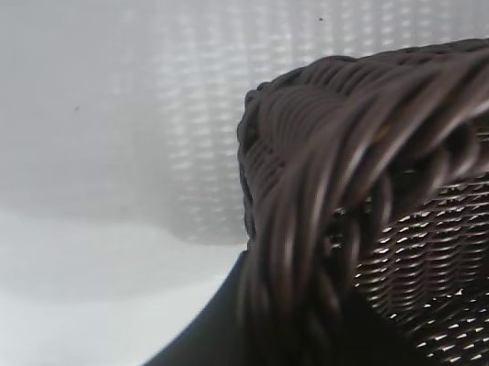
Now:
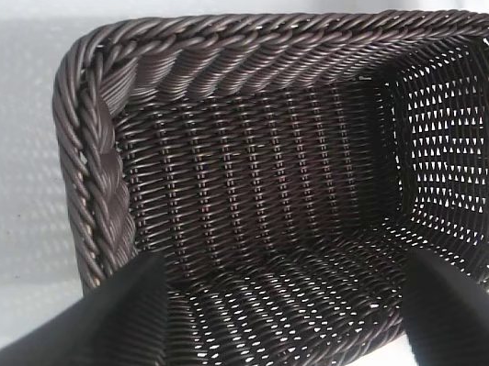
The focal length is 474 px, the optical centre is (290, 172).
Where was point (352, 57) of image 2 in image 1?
out of view
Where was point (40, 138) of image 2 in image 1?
[179, 38]
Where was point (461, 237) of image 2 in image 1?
out of view
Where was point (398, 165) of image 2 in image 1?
out of view
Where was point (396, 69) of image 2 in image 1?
out of view
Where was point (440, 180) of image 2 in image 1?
out of view
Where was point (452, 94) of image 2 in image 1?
out of view
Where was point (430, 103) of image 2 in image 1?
out of view
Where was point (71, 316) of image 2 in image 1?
on the gripper
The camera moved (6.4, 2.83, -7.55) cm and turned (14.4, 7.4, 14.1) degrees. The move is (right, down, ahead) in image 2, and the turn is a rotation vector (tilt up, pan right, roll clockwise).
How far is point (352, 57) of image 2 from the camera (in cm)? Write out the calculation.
In image 1: out of view, so can't triangulate
Depth ≈ 29.1 cm
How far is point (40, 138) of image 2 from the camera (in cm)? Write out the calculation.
In image 1: (179, 38)
Lens distortion: small
Without the rotation = (179, 38) rotated by (-14.4, -7.4, -14.1) degrees = (101, 195)
Parallax in x = 101 - 40 = 61 px
Pixels from centre = 101 - 290 = -189 px
Depth = (focal length * move right - pixels from centre * move ahead) / parallax = (474 * 6.4 - (-189) * (-7.55)) / 61 = (3033.6 - 1426.95) / 61 = 1606.65 / 61 = 26.3 cm
